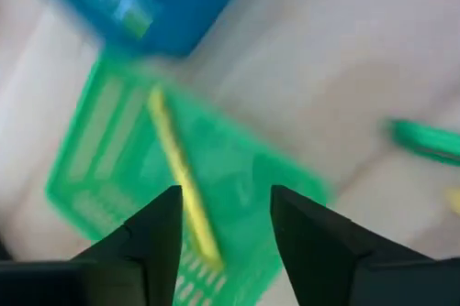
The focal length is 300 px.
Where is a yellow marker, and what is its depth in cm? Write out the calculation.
Location: (198, 224)
Edges: (153, 90), (214, 268)
Size in the image = √((214 - 153)² + (268 - 90)²) = 188 px
Actual size ≈ 14.2 cm
Distance = focal length · actual size / size in the image = 300 · 14.2 / 188 = 22.7 cm
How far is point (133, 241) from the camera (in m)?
0.066
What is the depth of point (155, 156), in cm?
23.6
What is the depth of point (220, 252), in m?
0.218
